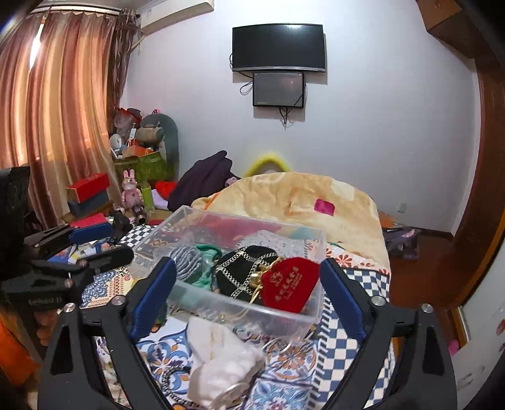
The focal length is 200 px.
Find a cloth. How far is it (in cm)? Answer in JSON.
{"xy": [205, 178], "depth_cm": 94.2}
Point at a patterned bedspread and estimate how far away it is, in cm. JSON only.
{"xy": [319, 358], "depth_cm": 17.0}
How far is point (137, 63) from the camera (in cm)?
144.6
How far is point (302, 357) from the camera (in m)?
0.17
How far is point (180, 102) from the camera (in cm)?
156.0
